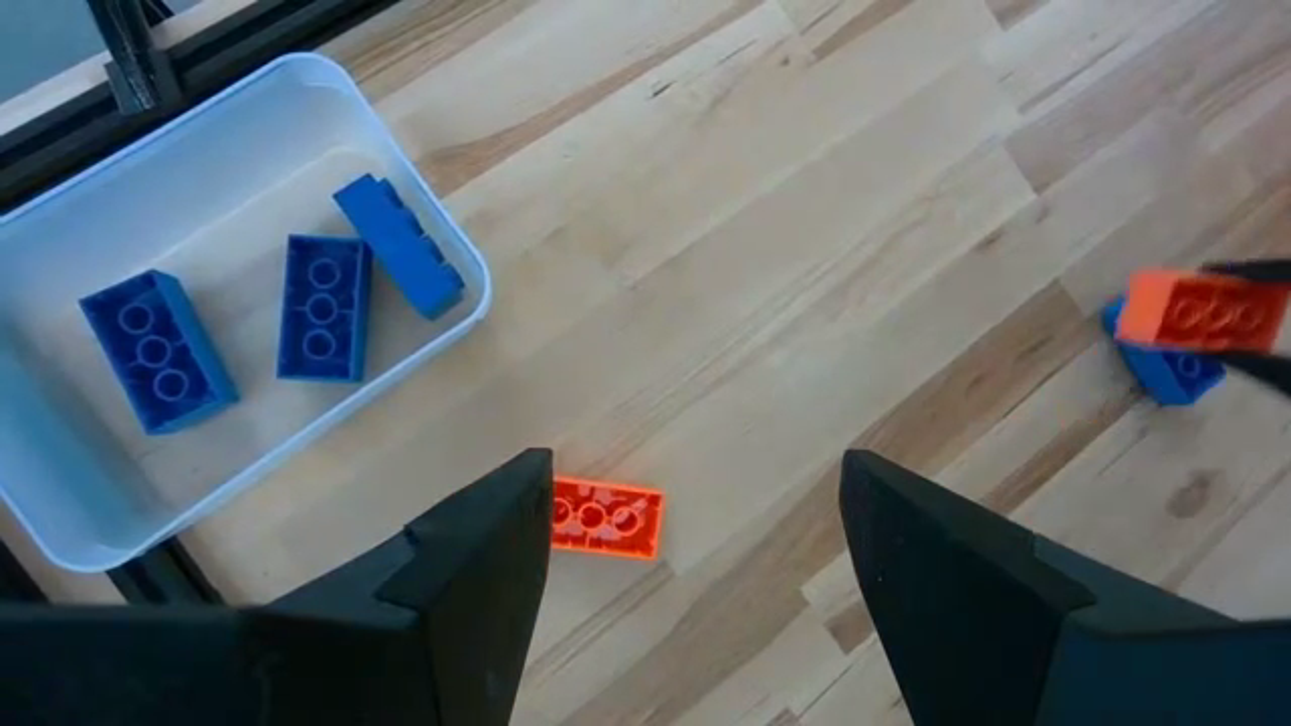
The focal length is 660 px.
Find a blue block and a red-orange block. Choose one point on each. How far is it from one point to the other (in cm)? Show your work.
Blue block: at (142, 313), depth ≈ 27.8 cm
Red-orange block: at (1191, 311), depth ≈ 28.5 cm
Gap in the image plane ≈ 45.8 cm
Depth gap = 28.5 - 27.8 = 0.7 cm
Total distance = √(gap in the image plane² + depth gap²) = √(45.8² + 0.7²) = 45.8 cm
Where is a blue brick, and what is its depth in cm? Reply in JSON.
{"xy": [1177, 374], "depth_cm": 35.9}
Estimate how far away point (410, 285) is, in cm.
28.2
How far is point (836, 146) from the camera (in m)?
0.36
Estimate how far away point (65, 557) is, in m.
0.23
